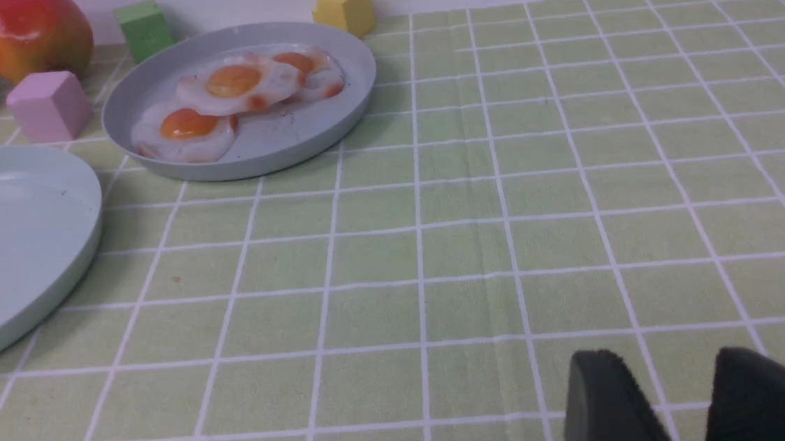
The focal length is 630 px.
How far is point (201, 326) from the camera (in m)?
0.309
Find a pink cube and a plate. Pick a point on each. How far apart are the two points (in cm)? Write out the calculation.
Pink cube: pixel (47, 102), depth ≈ 42.3 cm
Plate: pixel (283, 135), depth ≈ 41.6 cm
Offset in the image plane ≈ 15.9 cm
Depth offset = 42.3 - 41.6 = 0.7 cm
Distance = sqrt(offset in the image plane^2 + depth offset^2) = sqrt(15.9^2 + 0.7^2) = 15.9 cm
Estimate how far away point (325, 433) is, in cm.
26.0
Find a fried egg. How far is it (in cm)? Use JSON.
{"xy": [184, 137], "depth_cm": 41.7}
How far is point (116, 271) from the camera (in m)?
0.344
